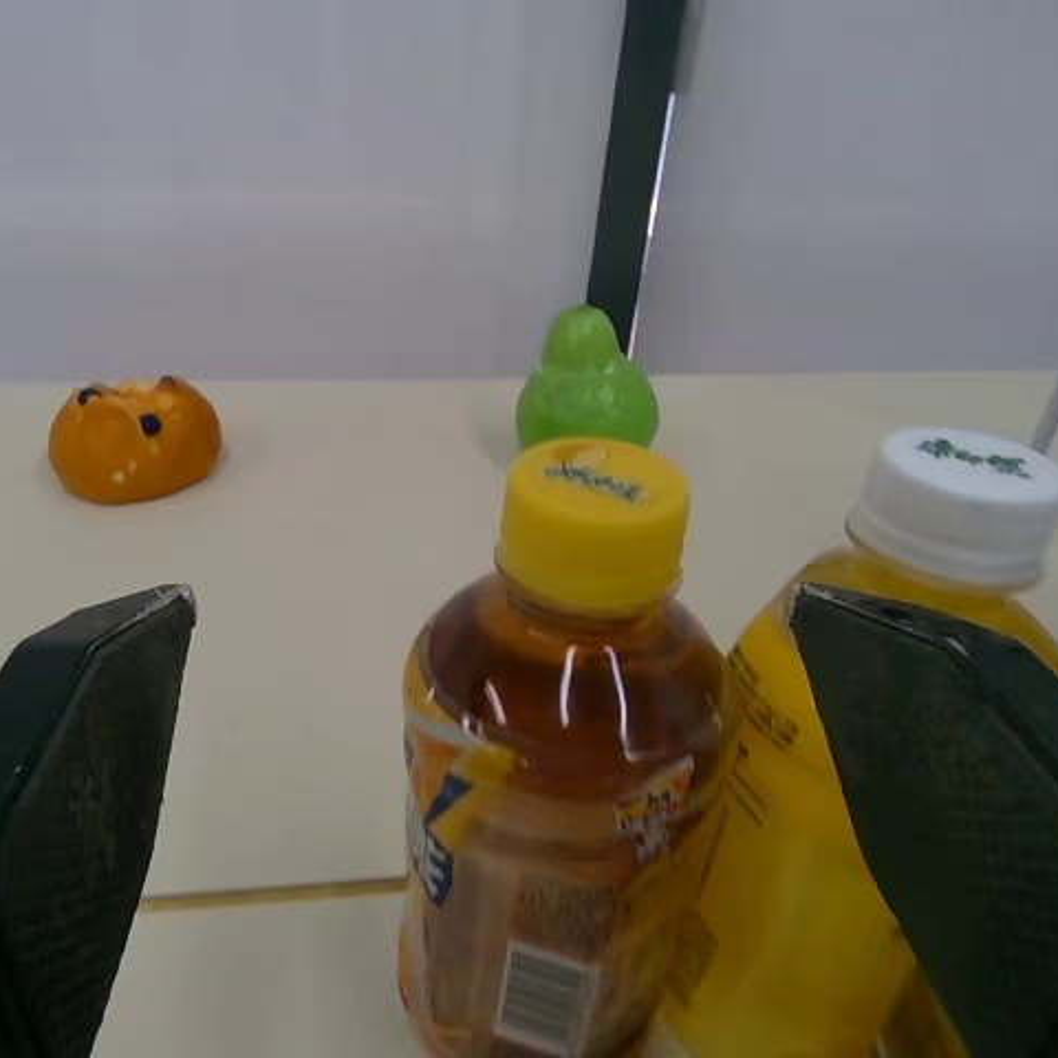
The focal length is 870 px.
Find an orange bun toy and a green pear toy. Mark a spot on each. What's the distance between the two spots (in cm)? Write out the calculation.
Orange bun toy: pixel (133, 441), depth: about 41.6 cm
Green pear toy: pixel (587, 391), depth: about 44.2 cm
Difference across the image: about 22.4 cm
Depth difference = 44.2 - 41.6 = 2.6 cm
Distance = sqrt(difference across the image^2 + depth difference^2) = sqrt(22.4^2 + 2.6^2) = 22.6 cm
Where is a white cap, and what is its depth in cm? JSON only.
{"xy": [959, 505], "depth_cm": 13.4}
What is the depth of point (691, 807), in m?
0.148
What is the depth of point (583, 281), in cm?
68.9
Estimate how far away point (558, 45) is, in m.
0.600
